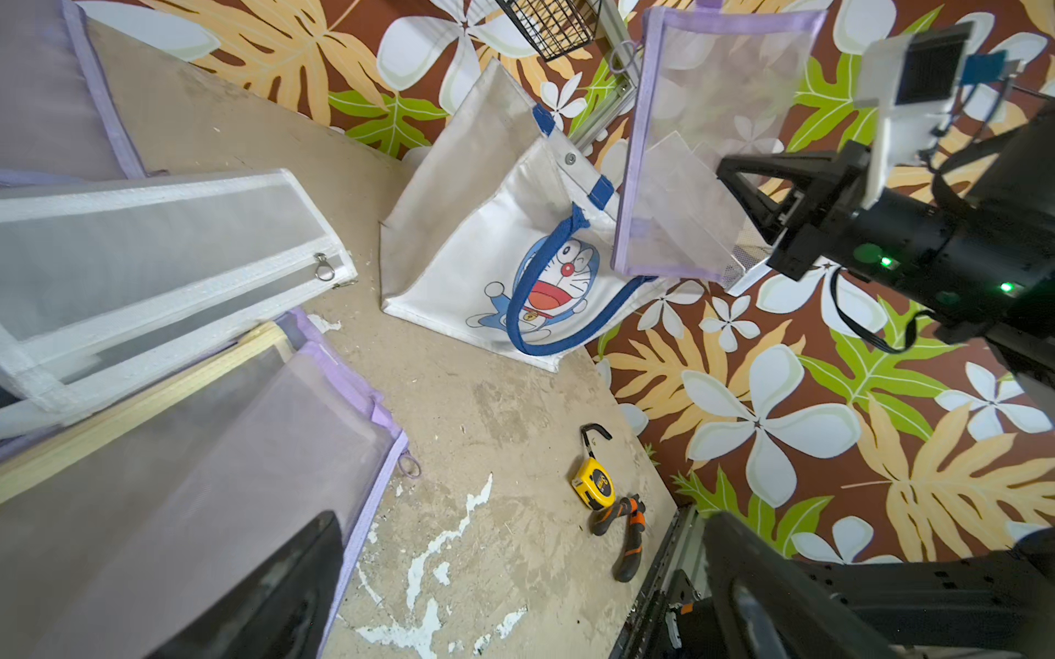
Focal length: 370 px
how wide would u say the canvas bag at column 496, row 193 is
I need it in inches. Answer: approx. 12.2 inches
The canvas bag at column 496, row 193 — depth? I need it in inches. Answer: approx. 13.4 inches
